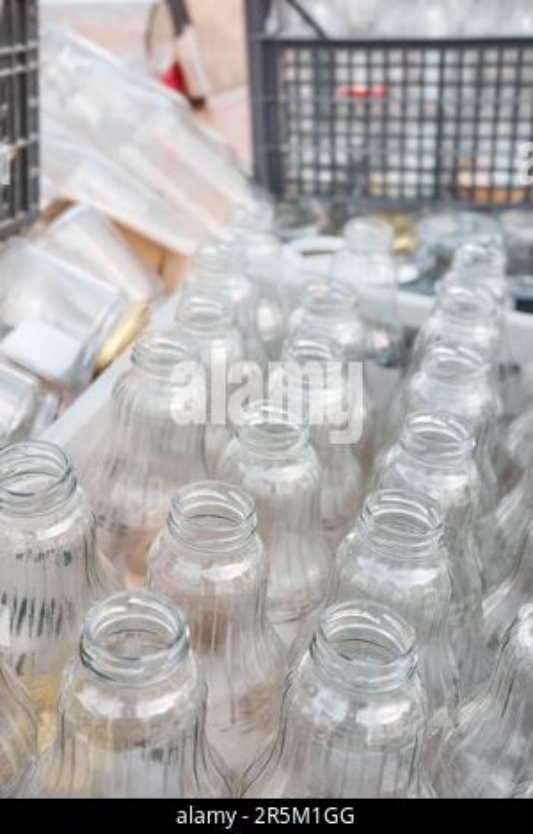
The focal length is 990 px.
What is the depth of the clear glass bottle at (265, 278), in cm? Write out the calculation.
Opposite edges: (246, 204), (278, 356)
Actual size ≈ 13.2 cm
Size in pixels = √((278 - 246)² + (356 - 204)²) = 155 px
Distance = focal length · actual size / size in pixels = 990 · 13.2 / 155 = 84.3 cm
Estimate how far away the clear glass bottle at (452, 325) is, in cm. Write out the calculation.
Opposite edges: (415, 340), (502, 339)
Actual size ≈ 6.1 cm
Size in pixels = √((502 - 415)² + (340 - 339)²) = 87 px
Distance = focal length · actual size / size in pixels = 990 · 6.1 / 87 = 69.4 cm
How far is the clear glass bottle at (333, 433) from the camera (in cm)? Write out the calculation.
Opposite edges: (286, 340), (359, 506)
Actual size ≈ 10.7 cm
Size in pixels = √((359 - 286)² + (506 - 340)²) = 181 px
Distance = focal length · actual size / size in pixels = 990 · 10.7 / 181 = 58.5 cm
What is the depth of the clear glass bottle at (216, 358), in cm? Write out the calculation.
Opposite edges: (181, 298), (220, 454)
Actual size ≈ 10.3 cm
Size in pixels = √((220 - 181)² + (454 - 298)²) = 161 px
Distance = focal length · actual size / size in pixels = 990 · 10.3 / 161 = 63.3 cm
